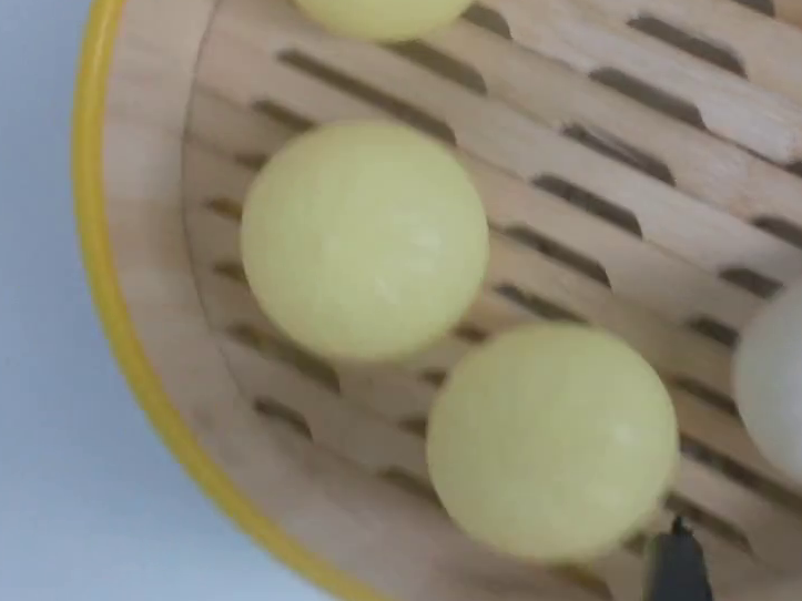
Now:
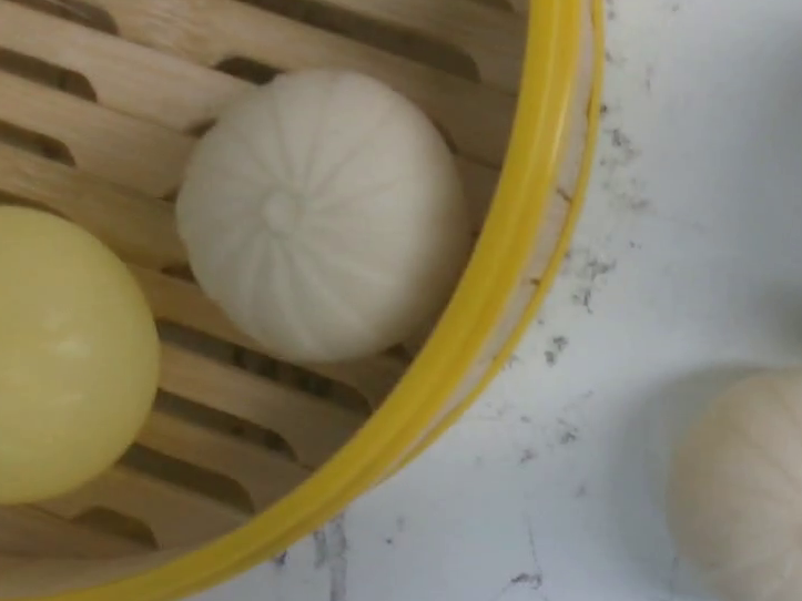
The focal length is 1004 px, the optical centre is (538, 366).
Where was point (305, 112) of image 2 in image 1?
out of view
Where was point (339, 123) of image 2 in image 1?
out of view
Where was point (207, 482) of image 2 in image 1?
hidden
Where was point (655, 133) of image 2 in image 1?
out of view
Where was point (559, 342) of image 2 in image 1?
out of view
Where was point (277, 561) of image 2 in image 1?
out of view
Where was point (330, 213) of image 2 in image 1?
out of view
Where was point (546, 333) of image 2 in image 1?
out of view
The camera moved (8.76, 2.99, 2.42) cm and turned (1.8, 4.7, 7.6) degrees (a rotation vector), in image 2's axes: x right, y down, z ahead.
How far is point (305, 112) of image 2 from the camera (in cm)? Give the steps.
Same point in image 1: out of view, so can't triangulate
Depth by eye ~ 16.5 cm
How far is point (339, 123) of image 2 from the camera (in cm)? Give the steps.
Same point in image 1: out of view, so can't triangulate
Depth by eye ~ 16.5 cm
